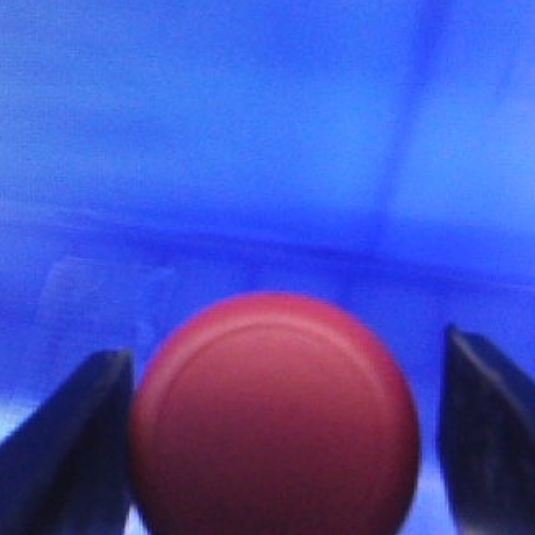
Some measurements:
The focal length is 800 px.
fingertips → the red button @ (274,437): 0.6 inches
